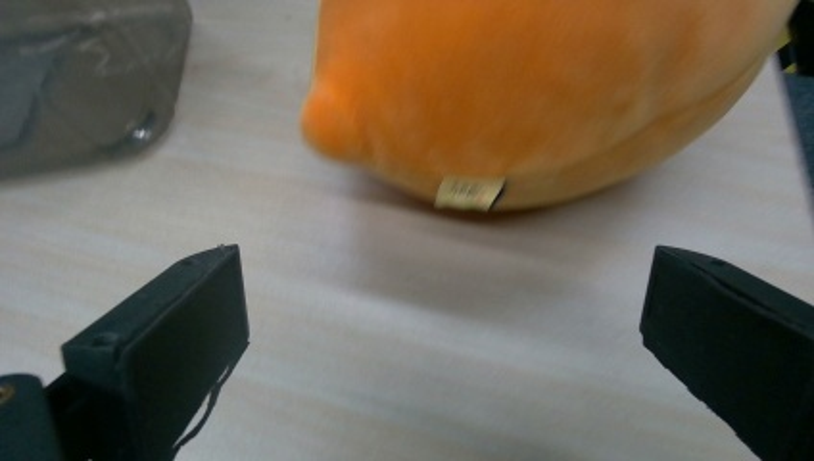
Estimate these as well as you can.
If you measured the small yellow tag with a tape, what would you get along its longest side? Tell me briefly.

Looks like 1.8cm.

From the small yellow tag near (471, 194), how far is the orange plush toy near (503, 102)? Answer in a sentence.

I'd say 2.7cm.

